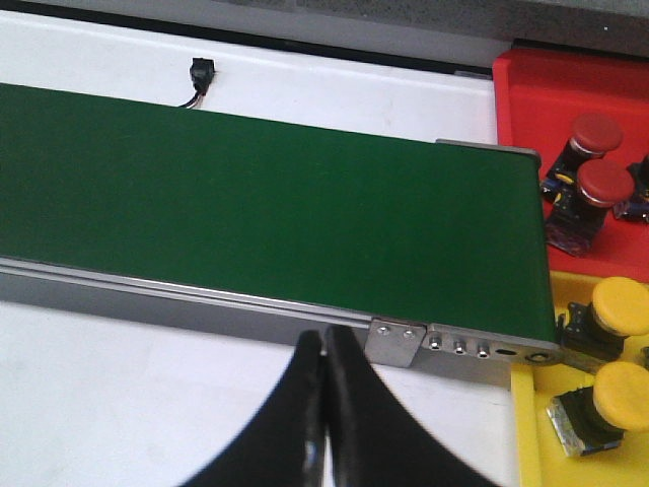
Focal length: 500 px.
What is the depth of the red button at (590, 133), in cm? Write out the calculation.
Actual span ~ 3.5 cm
Edge pixels: (573, 133), (622, 133)
Apparent span = 622 - 573 = 49 px
Depth = focal length * actual span / apparent span = 500 * 3.5 / 49 = 35.7 cm
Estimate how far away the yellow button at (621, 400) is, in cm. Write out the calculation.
Actual span ~ 3.5 cm
Edge pixels: (621, 361), (621, 428)
Apparent span = 428 - 361 = 67 px
Depth = focal length * actual span / apparent span = 500 * 3.5 / 67 = 26.1 cm
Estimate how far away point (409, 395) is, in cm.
34.1
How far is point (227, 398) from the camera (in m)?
0.337
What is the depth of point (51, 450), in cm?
31.5
